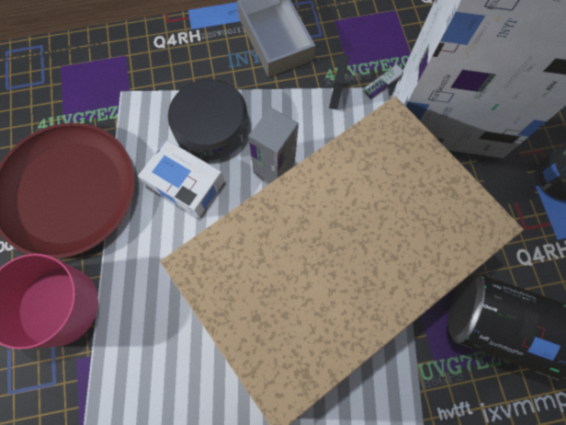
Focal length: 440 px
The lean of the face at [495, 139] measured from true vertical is 0°.
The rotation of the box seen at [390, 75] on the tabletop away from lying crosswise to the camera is 39°.
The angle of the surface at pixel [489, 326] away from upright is 63°.
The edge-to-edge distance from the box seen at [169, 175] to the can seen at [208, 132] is 4 millimetres.
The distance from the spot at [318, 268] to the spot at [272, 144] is 117 millimetres.
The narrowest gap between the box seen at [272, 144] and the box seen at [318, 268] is 19 millimetres.
